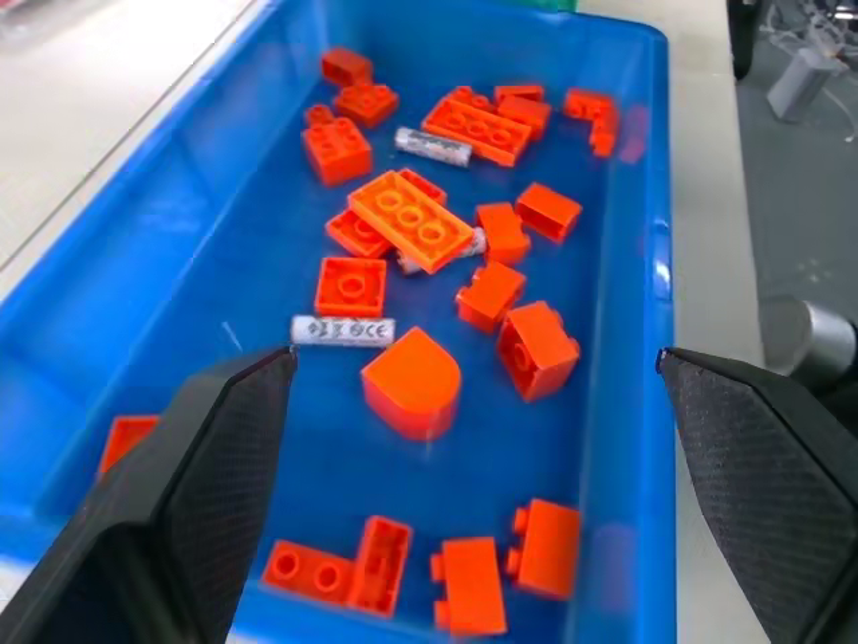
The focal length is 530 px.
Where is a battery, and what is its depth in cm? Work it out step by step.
Pixel: (431, 146)
Opposite edges: (396, 137), (469, 157)
Span in the image = sqrt((469 - 396)^2 + (157 - 137)^2) = 76 px
True span ≈ 4.4 cm
Distance = focal length * true span / span in the image = 530 * 4.4 / 76 = 30.7 cm
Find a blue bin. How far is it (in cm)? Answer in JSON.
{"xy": [185, 269], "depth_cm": 25.2}
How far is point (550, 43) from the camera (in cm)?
31.7
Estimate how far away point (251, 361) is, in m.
0.08
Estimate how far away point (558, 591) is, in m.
0.17
